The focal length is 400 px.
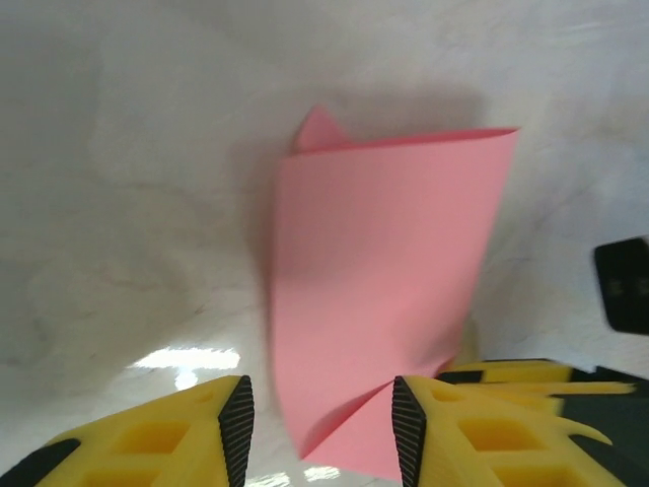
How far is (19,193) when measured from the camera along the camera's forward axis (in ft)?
0.244

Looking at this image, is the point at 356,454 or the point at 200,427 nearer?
the point at 200,427

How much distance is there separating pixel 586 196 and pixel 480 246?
10.7 cm

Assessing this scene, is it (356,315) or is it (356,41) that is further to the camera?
(356,315)

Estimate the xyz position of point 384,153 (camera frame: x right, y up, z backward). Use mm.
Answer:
(20, 28, -121)

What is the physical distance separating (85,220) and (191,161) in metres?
0.025

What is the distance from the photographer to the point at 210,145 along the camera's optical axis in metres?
0.093

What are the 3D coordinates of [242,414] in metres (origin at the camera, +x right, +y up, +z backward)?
(-0.016, -0.036, -0.085)

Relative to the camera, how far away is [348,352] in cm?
13.9

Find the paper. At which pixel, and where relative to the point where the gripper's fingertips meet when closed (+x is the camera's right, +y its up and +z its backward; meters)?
[375,284], offset (0.019, 0.022, -0.043)

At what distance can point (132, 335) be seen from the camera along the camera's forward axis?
0.095 metres

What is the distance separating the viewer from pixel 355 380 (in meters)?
0.146

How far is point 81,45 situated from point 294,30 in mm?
47

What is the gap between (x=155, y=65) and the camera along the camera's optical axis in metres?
0.081

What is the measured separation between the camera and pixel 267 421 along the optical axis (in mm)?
130

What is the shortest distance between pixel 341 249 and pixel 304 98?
0.149 feet

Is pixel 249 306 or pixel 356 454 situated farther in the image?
pixel 356 454

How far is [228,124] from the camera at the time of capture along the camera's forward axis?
9.4 centimetres
